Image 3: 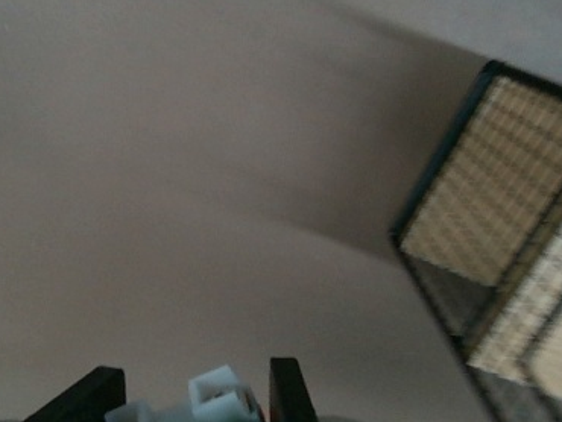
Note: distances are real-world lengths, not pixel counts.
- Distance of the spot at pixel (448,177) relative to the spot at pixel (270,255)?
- 15.4 centimetres
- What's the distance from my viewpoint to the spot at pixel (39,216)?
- 46.9 centimetres
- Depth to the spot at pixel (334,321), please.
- 52.4 centimetres
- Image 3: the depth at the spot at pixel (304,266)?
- 50.1 centimetres
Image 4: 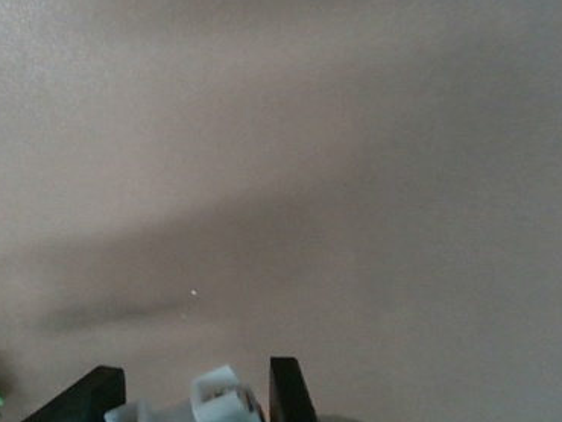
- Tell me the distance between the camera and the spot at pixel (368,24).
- 17.7 centimetres
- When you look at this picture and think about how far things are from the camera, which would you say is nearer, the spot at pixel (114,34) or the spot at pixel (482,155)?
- the spot at pixel (114,34)
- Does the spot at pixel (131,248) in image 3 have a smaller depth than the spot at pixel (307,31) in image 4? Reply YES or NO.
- NO
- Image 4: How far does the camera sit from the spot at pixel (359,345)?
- 21.8 centimetres
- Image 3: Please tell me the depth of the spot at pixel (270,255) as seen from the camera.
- 49.5 centimetres
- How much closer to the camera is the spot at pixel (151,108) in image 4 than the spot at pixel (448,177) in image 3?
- 27.8 centimetres
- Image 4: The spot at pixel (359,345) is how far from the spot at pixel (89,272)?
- 9.9 centimetres
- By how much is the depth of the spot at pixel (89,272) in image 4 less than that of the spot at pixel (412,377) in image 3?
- 36.2 centimetres
